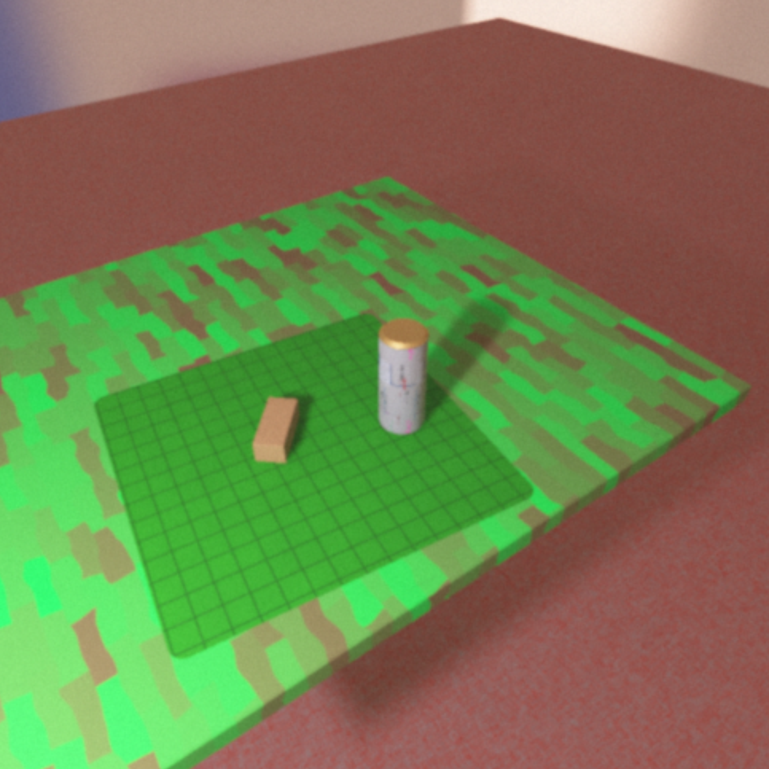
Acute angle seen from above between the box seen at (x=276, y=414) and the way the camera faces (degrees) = 6
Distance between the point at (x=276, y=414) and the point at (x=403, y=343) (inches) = 7.1
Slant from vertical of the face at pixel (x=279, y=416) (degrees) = 90
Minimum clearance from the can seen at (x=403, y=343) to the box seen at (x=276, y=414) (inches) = 3.8
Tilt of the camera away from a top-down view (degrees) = 49
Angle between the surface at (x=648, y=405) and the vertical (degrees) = 90
